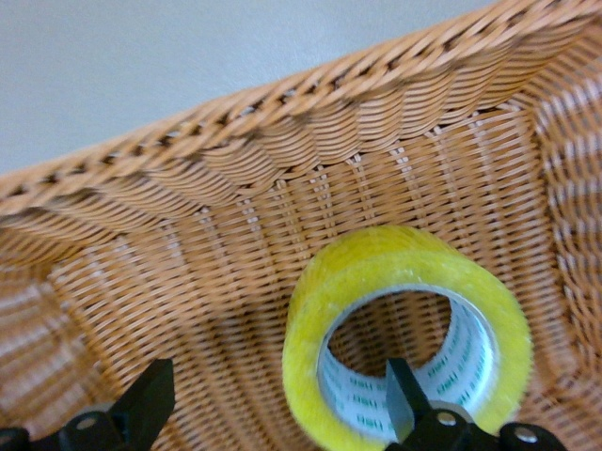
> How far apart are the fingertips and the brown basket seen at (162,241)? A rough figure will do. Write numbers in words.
Nine centimetres.
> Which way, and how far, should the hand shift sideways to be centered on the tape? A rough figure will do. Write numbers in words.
Right by ten centimetres.
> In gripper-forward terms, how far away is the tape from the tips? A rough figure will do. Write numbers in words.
One centimetre.
